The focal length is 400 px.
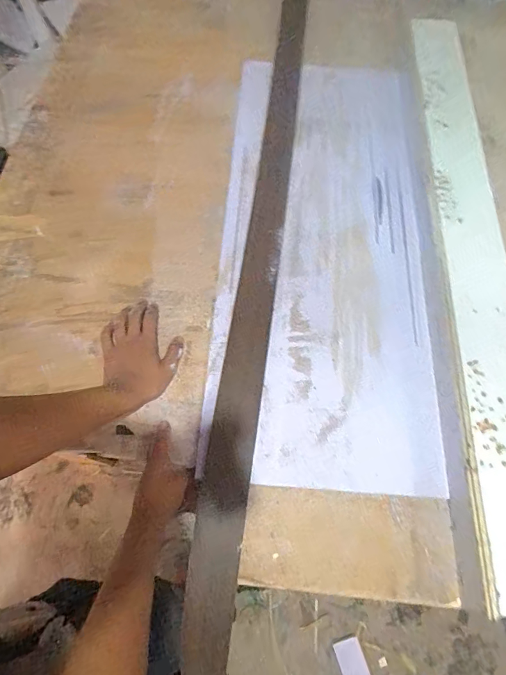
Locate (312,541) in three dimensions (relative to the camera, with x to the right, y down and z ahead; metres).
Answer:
(0.079, 0.271, 0.528)

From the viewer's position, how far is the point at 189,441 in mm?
570

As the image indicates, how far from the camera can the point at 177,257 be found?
0.690 metres

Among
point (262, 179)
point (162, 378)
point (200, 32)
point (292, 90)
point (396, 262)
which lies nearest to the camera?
point (162, 378)

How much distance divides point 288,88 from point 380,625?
4.585 ft

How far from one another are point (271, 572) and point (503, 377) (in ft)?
1.442

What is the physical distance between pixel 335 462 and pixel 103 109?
2.643 feet

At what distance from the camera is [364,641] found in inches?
43.91

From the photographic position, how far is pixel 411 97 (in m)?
0.839

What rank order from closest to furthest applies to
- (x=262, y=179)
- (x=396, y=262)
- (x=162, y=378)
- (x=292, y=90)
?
1. (x=162, y=378)
2. (x=396, y=262)
3. (x=262, y=179)
4. (x=292, y=90)

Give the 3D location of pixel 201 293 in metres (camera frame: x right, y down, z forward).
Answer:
(-0.086, -0.072, 0.663)

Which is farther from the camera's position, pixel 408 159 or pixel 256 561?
pixel 408 159

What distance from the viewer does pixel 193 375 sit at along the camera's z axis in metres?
0.609

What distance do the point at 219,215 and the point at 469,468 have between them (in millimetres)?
563

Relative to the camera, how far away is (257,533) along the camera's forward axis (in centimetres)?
52.5

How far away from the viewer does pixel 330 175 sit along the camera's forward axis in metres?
0.795

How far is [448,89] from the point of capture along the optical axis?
849 mm

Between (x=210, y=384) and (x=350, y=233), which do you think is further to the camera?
(x=350, y=233)

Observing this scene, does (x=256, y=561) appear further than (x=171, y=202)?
No

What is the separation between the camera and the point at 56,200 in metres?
0.735

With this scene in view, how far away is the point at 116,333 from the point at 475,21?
1197mm

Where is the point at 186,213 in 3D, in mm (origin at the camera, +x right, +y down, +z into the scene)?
(-122, -225, 733)
